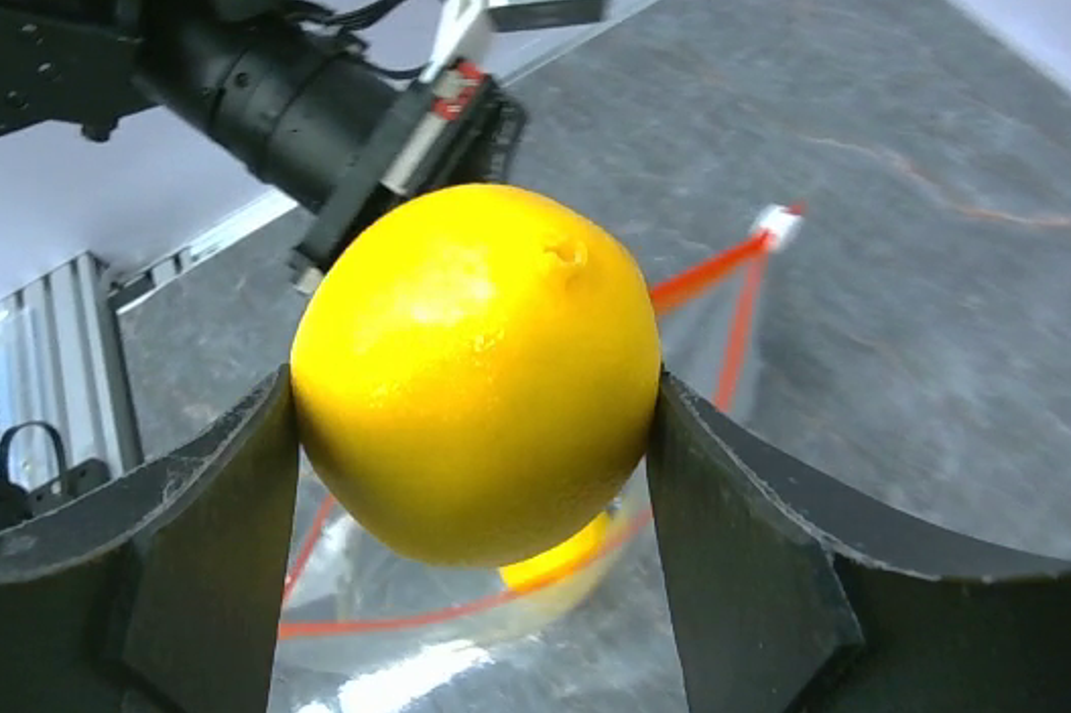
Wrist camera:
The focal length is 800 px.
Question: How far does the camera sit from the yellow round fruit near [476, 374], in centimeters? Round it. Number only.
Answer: 12

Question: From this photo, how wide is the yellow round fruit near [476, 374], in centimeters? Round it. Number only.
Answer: 6

